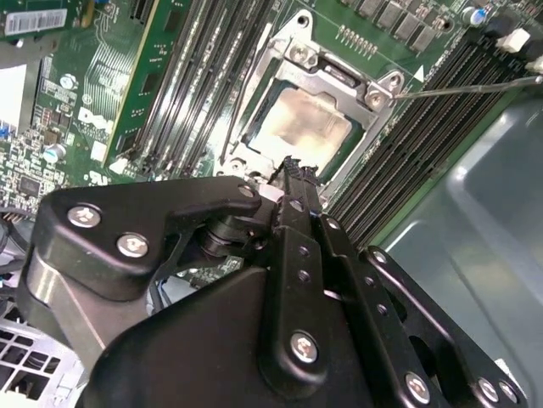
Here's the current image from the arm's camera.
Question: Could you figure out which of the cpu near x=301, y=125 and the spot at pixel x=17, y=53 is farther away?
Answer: the cpu near x=301, y=125

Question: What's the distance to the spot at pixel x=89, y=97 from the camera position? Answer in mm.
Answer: 179 millimeters

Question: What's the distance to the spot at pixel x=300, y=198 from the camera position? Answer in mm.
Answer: 141 millimeters

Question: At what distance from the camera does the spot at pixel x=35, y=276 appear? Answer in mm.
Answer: 70 millimeters

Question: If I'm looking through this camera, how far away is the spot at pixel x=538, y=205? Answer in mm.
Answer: 148 millimeters

